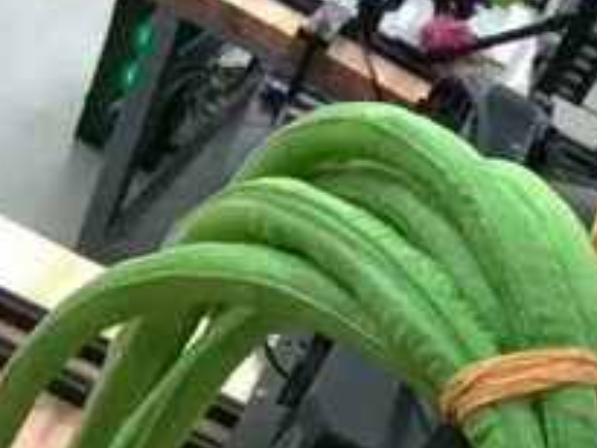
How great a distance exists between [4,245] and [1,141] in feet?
6.089

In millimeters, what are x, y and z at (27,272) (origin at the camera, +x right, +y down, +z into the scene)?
(-253, 48, 955)

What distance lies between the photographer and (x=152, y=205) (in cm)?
232.9

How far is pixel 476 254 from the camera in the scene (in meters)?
0.104

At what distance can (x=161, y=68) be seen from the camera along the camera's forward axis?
1.979 metres

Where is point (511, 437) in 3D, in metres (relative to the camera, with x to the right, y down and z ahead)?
(0.021, 0.021, 0.090)

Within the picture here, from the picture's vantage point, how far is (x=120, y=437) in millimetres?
143

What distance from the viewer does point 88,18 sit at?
137.97 inches

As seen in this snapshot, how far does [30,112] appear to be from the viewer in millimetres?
2908

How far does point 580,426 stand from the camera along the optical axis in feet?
0.299

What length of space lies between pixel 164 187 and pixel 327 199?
7.585ft

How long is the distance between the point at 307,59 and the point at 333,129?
5.589ft

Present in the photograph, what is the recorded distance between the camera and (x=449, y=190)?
10.7 cm
